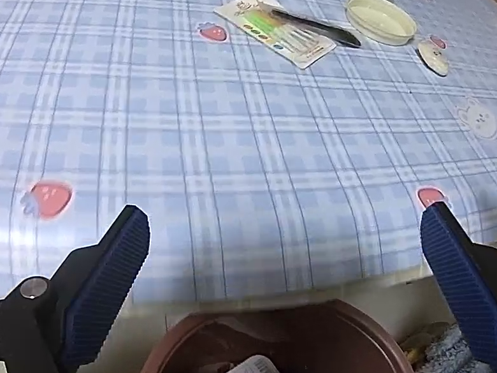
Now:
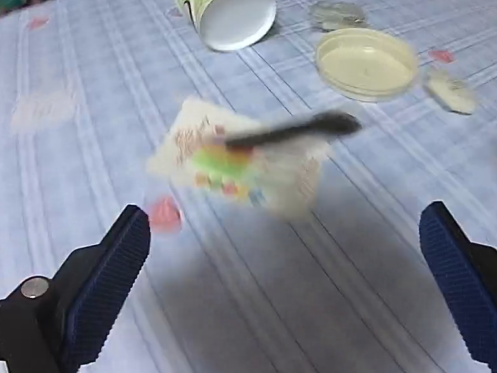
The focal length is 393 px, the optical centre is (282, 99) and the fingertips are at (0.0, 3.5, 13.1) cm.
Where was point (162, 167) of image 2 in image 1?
[224, 13]
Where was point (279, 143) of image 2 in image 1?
[304, 28]
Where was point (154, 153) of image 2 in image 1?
[221, 5]
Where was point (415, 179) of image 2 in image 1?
[384, 85]
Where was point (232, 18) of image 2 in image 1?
out of view
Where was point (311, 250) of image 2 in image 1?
[301, 82]
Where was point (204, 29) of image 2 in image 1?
out of view
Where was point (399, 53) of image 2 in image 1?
[404, 23]
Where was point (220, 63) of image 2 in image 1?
out of view
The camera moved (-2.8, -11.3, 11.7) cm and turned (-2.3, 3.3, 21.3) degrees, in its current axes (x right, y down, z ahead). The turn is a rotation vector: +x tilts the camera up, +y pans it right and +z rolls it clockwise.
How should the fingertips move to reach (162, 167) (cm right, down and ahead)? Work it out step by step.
In image 1: (224, 13)
Lens distortion: small
Without the rotation = (224, 13) rotated by (2.3, -3.3, -21.3) degrees = (170, 27)
Parallax in y = 27 - 167 = -140 px
Pixels from centre = 27 - 99 = -72 px
Depth = (focal length · move down - pixels from centre · move ahead) / parallax = (393 · (-11.3) - (-72) · 11.7) / (-140) = (-4440.9 - (-842.4)) / (-140) = -3598.5 / (-140) = 25.7 cm
Right of the camera ≈ -8.2 cm
Down from the camera ≈ 4.6 cm
From the fingertips = (right, down, depth) - fingertips = (-8.2, 4.6, 25.7) - (0.0, 3.5, 13.1) = (-8.2, 1.1, 12.6) cm
Would closing now pinch that exact spot? no
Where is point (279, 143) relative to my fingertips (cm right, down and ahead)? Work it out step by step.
In image 1: (304, 28)
Lens distortion: small
Without the rotation = (304, 28) rotated by (2.3, -3.3, -21.3) degrees = (252, 13)
Parallax in y = 13 - 143 = -130 px
Pixels from centre = 13 - 99 = -86 px
Depth = (focal length · move down - pixels from centre · move ahead) / parallax = (393 · (-11.3) - (-86) · 11.7) / (-130) = (-4440.9 - (-1006.2)) / (-130) = -3434.7 / (-130) = 26.4 cm
Right of the camera = (x - centre x) · depth / focal length = (279 - 282) · 26.4 / 393 = -0.2 cm
Down from the camera = (y - centre y) · depth / focal length = (143 - 99) · 26.4 / 393 = 3.0 cm
From the fingertips = (right, down, depth) - fingertips = (-0.2, 3.0, 26.4) - (0.0, 3.5, 13.1) = (-0.2, -0.5, 13.3) cm
Would closing now pinch that exact spot? no
